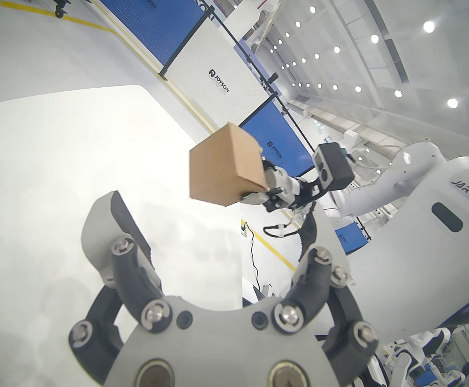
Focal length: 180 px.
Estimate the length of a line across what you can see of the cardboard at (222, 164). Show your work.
Actual span ≈ 10.5 cm
Opposite edges: (189, 170), (261, 159)
Apparent span = √((261 - 189)² + (170 - 159)²) = 73 px
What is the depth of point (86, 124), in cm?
34.4
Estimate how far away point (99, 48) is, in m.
1.786
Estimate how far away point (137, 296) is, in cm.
6.2
